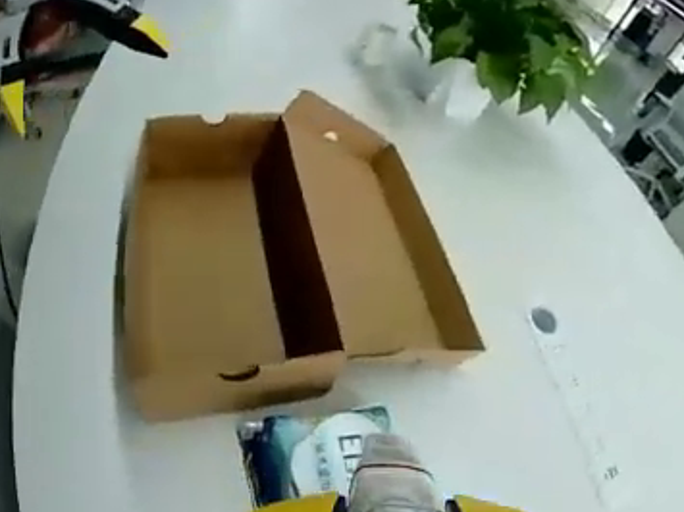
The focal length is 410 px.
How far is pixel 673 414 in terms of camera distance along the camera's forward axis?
0.42 metres

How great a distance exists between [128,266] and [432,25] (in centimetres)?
59.4

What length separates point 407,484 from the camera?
0.339 feet

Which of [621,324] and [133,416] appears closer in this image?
[133,416]

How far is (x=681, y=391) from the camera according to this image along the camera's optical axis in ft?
1.48

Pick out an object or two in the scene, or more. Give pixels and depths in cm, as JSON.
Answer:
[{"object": "plant", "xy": [503, 16], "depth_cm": 51.5}, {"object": "box", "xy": [368, 247], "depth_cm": 41.3}, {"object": "small round cap", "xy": [542, 322], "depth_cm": 46.0}]

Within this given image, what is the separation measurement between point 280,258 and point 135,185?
16.2 centimetres

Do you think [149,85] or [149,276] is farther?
[149,85]

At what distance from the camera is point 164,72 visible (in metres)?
0.60

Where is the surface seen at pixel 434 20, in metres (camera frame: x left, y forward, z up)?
(-0.138, 0.592, 0.403)

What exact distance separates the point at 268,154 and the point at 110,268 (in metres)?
0.21

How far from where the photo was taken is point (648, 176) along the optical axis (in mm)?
2578

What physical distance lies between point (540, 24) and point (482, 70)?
131 millimetres

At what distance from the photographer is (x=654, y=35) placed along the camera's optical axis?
145.88 inches

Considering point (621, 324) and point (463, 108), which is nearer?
point (621, 324)

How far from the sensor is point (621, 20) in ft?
13.25

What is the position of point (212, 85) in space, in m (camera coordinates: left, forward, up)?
(0.213, 0.598, 0.278)

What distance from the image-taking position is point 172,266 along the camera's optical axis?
0.38 metres
